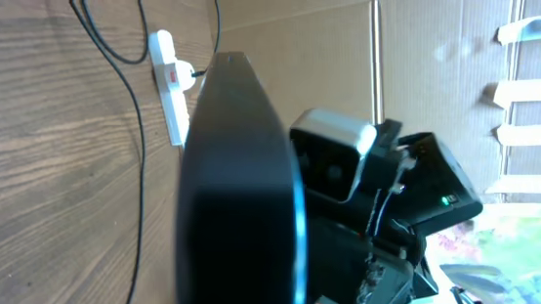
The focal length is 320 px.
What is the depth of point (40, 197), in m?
0.318
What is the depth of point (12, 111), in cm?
29.5
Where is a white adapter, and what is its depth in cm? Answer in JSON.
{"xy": [175, 79], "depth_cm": 54.7}
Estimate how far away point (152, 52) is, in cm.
55.1
